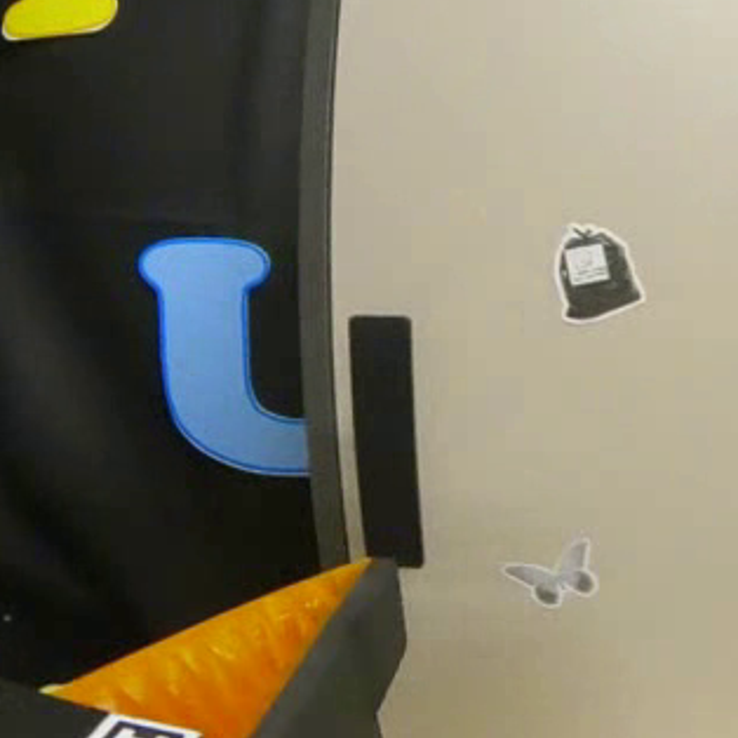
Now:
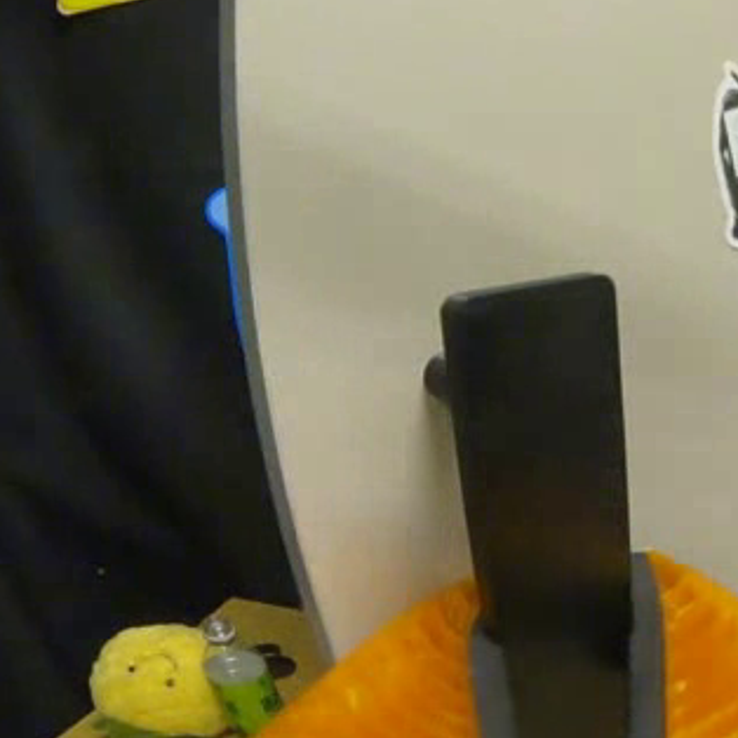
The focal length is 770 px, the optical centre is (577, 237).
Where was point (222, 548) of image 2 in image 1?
[134, 605]
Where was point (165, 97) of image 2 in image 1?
[107, 140]
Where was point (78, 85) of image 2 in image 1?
[12, 116]
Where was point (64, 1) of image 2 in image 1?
[10, 25]
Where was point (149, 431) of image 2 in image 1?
[65, 482]
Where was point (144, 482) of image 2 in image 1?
[57, 534]
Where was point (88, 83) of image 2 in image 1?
[21, 115]
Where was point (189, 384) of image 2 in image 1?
[109, 437]
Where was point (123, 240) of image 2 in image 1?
[50, 283]
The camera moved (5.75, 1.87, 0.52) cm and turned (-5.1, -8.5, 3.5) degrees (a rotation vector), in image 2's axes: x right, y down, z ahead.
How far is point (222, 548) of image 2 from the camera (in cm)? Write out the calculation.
Match in image 1: (134, 605)
Lens distortion: too large to triangulate
Depth ≈ 80.5 cm
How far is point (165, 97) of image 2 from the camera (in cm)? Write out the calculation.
Match in image 1: (107, 140)
Lens distortion: too large to triangulate
Depth ≈ 78.5 cm
